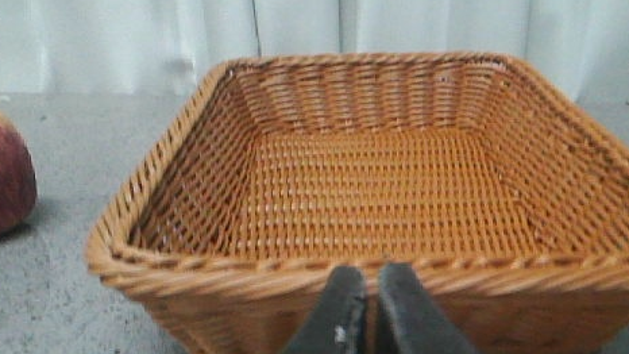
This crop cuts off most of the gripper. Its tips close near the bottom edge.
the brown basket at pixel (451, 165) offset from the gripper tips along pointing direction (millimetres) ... 334
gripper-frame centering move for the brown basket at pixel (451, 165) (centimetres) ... right by 6.2; down by 9.8
